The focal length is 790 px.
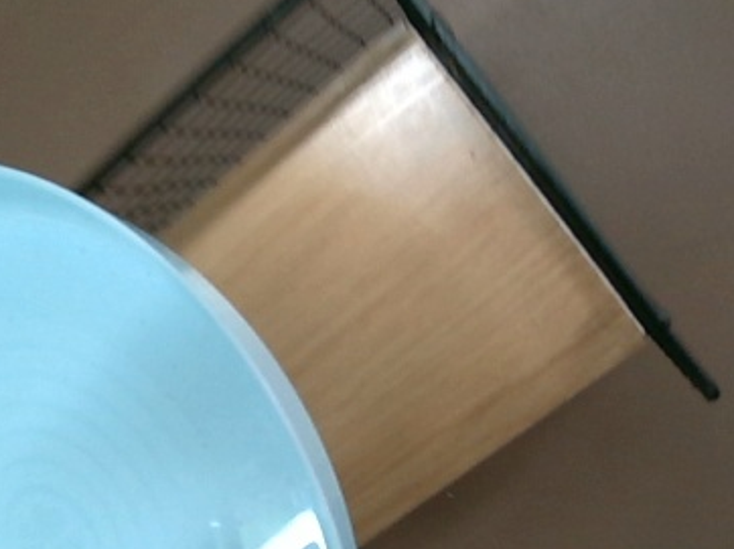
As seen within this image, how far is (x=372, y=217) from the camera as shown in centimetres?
30.4

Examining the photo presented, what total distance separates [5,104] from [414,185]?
1.016ft

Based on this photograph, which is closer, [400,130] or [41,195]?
[41,195]

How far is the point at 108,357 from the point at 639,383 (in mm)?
358

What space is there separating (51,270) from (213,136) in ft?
1.03

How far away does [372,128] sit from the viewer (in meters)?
0.30

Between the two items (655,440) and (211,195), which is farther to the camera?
(655,440)

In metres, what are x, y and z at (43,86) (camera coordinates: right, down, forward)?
(-0.190, -0.110, 0.486)

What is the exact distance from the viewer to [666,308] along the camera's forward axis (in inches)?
17.46

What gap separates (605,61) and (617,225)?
90 millimetres

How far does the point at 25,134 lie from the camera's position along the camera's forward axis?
492 millimetres

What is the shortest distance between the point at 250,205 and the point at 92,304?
0.473ft

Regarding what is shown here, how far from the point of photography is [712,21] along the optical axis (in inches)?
16.50

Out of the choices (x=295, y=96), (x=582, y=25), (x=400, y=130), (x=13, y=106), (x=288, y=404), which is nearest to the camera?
(x=288, y=404)

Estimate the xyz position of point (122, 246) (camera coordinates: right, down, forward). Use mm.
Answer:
(-50, -5, 165)

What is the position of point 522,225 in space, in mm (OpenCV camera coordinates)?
(59, -18, 297)

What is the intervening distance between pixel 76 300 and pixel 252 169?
0.479 ft

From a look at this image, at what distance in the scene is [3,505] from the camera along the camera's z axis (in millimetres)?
184

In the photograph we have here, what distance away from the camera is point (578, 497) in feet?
1.53

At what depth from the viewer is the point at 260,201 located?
1.011 feet

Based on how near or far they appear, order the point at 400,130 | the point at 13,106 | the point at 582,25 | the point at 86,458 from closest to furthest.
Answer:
1. the point at 86,458
2. the point at 400,130
3. the point at 582,25
4. the point at 13,106

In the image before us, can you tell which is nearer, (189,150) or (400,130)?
(400,130)

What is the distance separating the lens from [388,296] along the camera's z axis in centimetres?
30.8
